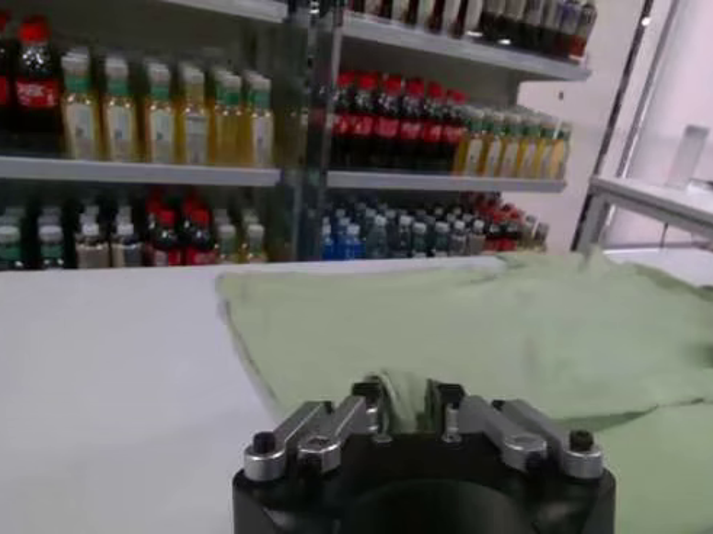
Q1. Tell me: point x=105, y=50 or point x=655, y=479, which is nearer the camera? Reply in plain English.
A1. Of point x=105, y=50 and point x=655, y=479, the one in front from the camera's view is point x=655, y=479.

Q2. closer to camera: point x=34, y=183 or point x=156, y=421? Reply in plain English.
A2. Between point x=34, y=183 and point x=156, y=421, the one closer to the camera is point x=156, y=421.

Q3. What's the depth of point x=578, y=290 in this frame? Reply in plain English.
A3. Measured from the camera, point x=578, y=290 is 51.8 centimetres away.

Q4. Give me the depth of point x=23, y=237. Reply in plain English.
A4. The scene depth at point x=23, y=237 is 104.5 centimetres.

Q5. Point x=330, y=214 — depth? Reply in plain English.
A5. Point x=330, y=214 appears at a camera distance of 141.9 centimetres.

